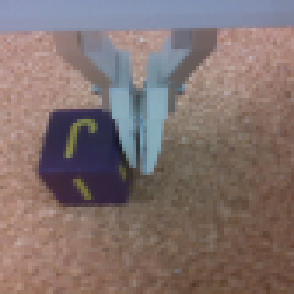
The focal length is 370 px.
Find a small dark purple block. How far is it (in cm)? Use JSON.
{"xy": [82, 162], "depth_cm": 16.3}
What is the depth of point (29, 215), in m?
0.191
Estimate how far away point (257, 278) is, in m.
0.161
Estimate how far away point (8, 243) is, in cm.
18.4
